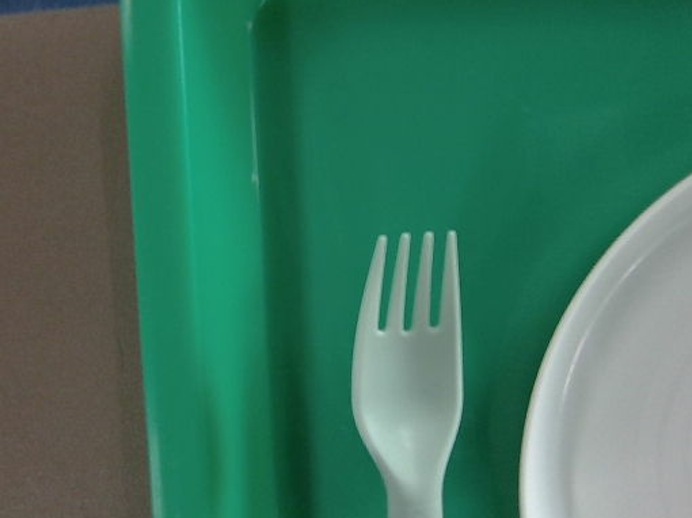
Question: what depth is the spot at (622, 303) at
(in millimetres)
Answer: 163 mm

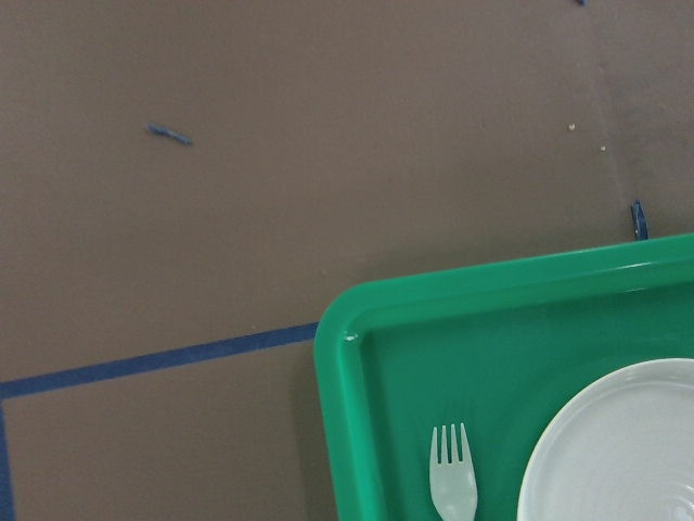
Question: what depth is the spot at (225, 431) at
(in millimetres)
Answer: 296 mm

